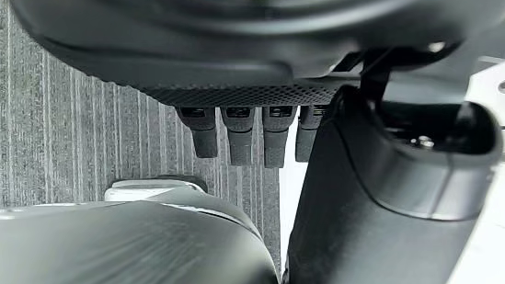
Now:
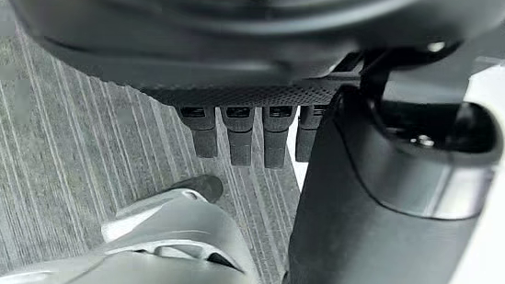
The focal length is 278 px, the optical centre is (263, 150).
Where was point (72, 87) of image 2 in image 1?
hidden
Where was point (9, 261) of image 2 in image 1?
out of view
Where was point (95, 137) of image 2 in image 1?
[93, 110]
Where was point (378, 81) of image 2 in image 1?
on the gripper
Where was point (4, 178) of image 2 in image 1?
out of view
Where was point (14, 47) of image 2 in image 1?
hidden
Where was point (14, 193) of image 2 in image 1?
out of view
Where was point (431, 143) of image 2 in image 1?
on the gripper
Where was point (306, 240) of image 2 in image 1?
on the gripper
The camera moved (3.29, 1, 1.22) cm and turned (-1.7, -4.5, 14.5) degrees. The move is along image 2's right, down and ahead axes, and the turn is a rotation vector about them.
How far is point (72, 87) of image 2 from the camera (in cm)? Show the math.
Same point in image 1: hidden, so can't triangulate
Depth by eye ~ 54.0 cm
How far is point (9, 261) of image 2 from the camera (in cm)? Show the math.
Same point in image 1: out of view, so can't triangulate
Depth by eye ~ 52.7 cm
